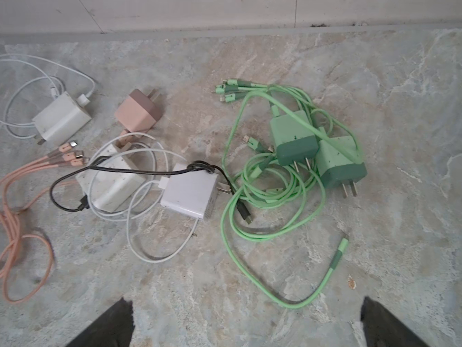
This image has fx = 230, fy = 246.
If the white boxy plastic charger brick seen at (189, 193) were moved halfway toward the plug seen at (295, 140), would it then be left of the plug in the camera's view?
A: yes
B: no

A

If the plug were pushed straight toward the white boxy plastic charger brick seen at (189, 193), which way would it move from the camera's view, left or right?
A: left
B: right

A

